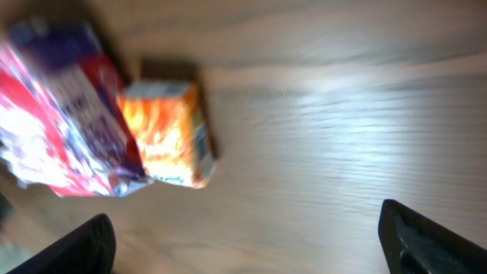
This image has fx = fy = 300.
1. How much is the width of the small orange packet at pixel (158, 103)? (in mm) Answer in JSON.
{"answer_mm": 47}
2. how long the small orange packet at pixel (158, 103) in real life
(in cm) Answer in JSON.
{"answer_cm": 7.3}
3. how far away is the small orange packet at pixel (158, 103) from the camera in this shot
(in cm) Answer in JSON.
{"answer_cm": 18.7}
